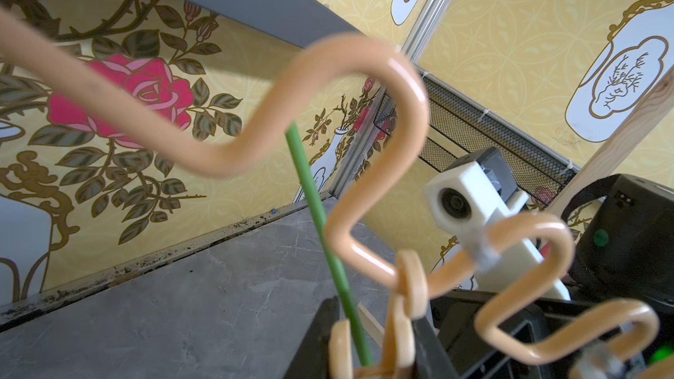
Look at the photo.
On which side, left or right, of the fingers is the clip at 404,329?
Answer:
right
